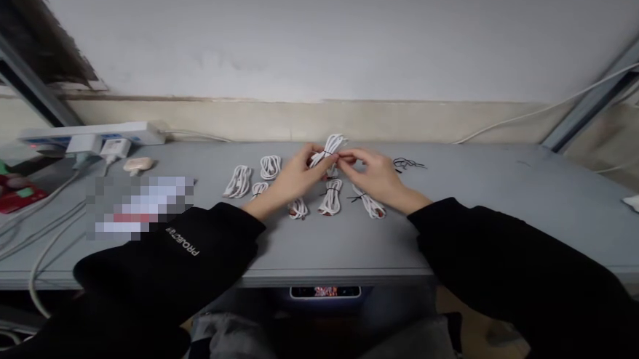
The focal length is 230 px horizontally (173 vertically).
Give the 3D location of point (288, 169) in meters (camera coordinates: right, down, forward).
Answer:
(-0.041, -0.019, 0.304)

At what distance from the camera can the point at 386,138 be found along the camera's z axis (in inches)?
21.81

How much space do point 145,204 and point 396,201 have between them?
1.222 feet

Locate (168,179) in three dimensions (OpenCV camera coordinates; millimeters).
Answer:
(-253, -1, 386)

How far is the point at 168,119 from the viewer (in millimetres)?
523

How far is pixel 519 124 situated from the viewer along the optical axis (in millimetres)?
526

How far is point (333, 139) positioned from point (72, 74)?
1.823 feet

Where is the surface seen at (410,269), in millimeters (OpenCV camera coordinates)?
(106, 138, 276)

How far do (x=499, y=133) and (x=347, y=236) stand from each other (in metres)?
0.528

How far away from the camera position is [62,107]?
482 mm

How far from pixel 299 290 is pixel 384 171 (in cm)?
41.5

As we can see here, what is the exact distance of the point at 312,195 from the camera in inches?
15.05

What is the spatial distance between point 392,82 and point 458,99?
0.161 metres

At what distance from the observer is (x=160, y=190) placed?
37.6 cm

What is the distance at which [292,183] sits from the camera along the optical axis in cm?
29.4

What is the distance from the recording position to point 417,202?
288 mm

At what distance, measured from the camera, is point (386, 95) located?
18.64 inches

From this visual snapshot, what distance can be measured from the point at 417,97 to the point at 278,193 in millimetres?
417
